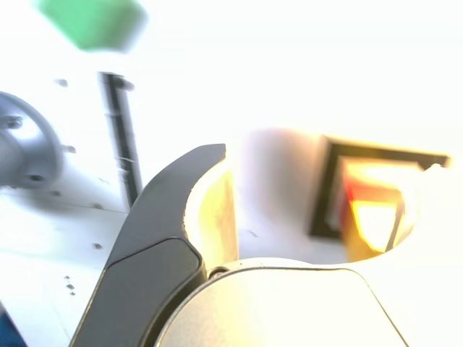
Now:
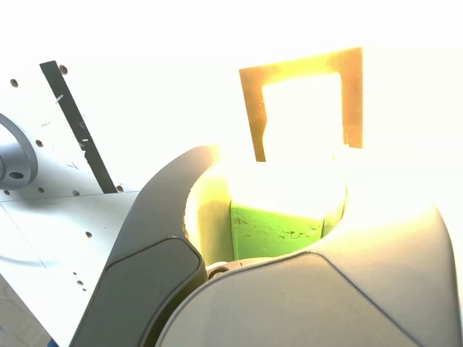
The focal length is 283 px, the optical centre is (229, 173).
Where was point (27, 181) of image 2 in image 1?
[46, 183]
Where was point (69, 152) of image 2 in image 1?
[104, 167]
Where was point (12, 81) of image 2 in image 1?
[62, 81]
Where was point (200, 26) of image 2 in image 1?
[302, 88]
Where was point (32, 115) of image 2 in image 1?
[72, 120]
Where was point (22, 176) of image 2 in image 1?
[42, 179]
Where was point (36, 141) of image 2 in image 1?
[69, 146]
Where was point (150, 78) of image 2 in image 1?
[227, 121]
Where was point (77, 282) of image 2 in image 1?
[67, 286]
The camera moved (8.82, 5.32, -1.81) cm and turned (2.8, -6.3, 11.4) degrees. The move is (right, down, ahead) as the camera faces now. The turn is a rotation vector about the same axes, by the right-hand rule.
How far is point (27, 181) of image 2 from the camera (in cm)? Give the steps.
Same point in image 1: (46, 183)
Lens distortion: small
With the camera's turn undone = (46, 183) rotated by (-2.8, 6.3, -11.4) degrees = (93, 227)
Disparity in x = 93 - 27 = 66 px
Pixels from centre = 93 - 229 = -136 px
Depth = (focal length * move right - pixels from centre * move ahead) / disparity = (283 * 8.82 - (-136) * (-1.81)) / 66 = (2496.06 - 246.16) / 66 = 2249.9 / 66 = 34.1 cm
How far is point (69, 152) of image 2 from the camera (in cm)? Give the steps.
Same point in image 1: (104, 167)
Lens distortion: small
With the camera's turn undone = (104, 167) rotated by (-2.8, 6.3, -11.4) degrees = (142, 202)
Disparity in x = 142 - 69 = 73 px
Pixels from centre = 142 - 229 = -87 px
Depth = (focal length * move right - pixels from centre * move ahead) / disparity = (283 * 8.82 - (-87) * (-1.81)) / 73 = (2496.06 - 157.47) / 73 = 2338.59 / 73 = 32.0 cm
